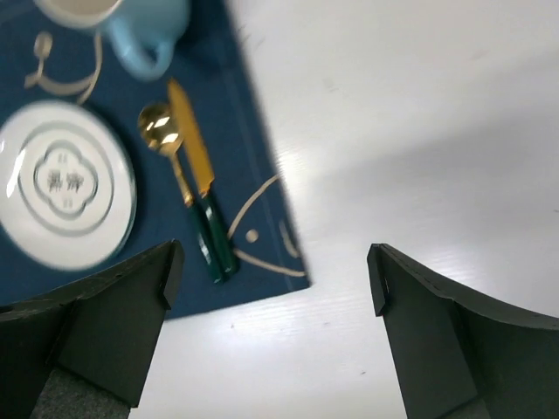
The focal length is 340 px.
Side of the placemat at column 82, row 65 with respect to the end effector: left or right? left
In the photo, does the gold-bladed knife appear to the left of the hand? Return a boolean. True
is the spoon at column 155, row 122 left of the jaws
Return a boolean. True
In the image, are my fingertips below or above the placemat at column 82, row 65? Below
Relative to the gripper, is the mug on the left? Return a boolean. True
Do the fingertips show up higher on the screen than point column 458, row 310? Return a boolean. True
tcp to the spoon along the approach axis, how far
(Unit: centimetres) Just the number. 19.1
